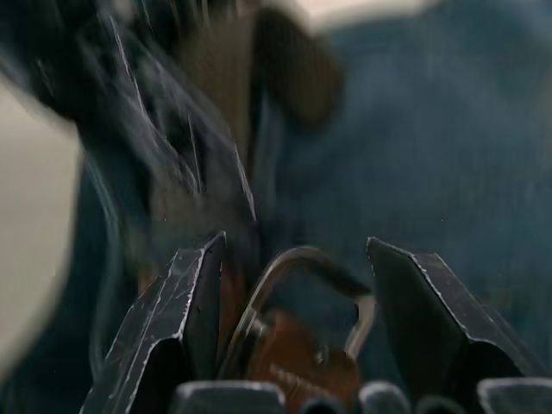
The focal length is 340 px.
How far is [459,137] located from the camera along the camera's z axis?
18.0 cm

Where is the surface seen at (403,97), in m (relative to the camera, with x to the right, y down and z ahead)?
(0.074, -0.062, 0.195)

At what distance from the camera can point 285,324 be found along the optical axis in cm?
8.8

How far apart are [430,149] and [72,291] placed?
0.17 m

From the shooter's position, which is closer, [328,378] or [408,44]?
[328,378]

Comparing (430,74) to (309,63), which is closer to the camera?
(309,63)

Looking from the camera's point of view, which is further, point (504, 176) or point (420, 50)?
point (420, 50)

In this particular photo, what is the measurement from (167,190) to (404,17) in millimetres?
226

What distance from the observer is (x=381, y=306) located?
0.09m

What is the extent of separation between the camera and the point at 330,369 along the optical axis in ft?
0.28

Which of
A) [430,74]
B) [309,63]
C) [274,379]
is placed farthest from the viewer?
[430,74]

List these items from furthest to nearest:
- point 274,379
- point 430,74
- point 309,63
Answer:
point 430,74 → point 309,63 → point 274,379

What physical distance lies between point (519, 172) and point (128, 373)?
0.19m

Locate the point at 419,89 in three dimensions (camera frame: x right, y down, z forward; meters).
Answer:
(0.086, -0.069, 0.200)

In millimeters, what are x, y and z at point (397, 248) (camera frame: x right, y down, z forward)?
(29, 11, 81)

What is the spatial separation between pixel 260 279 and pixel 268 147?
55 mm

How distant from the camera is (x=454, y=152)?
17.5cm

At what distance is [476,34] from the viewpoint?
0.23 meters

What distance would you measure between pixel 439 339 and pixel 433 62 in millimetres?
203

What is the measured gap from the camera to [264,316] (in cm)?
9.0

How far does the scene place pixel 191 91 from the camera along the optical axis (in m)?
0.10

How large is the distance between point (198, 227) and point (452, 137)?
5.87 inches

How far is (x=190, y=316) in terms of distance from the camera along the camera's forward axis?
60 mm
